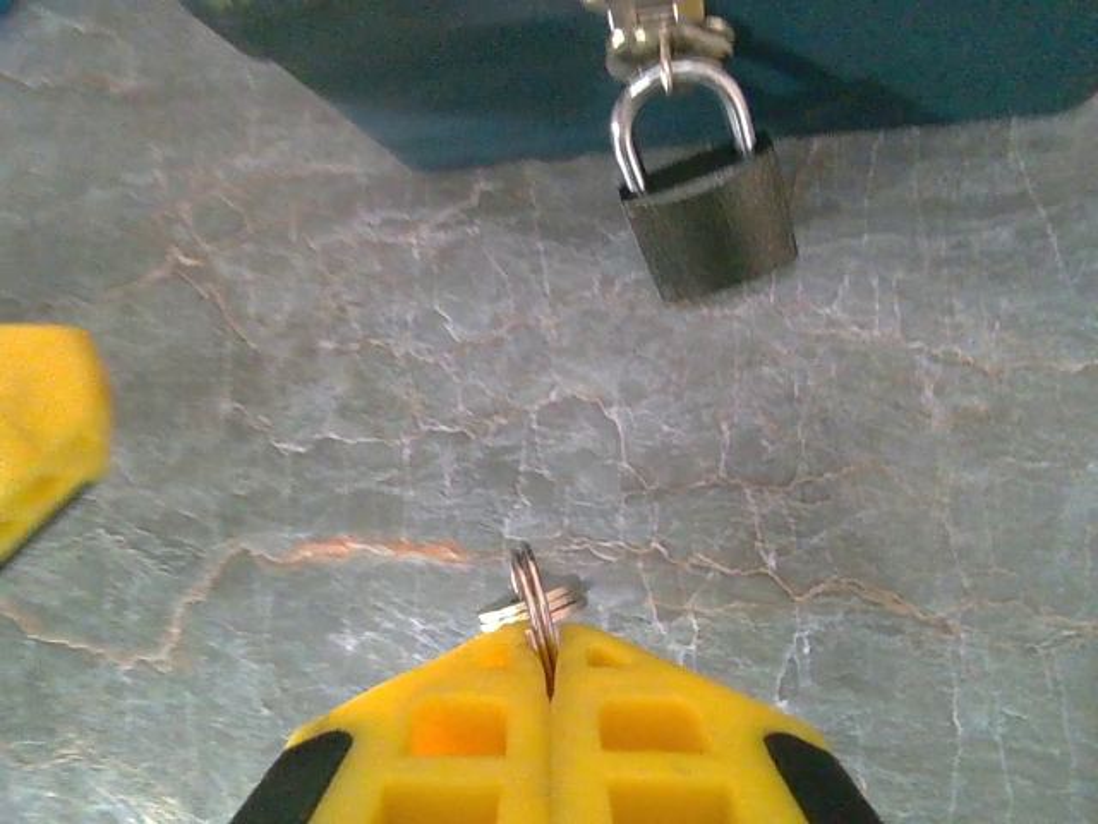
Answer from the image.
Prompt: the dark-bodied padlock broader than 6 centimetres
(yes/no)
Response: no

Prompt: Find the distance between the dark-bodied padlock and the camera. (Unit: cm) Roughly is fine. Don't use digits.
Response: fourteen centimetres

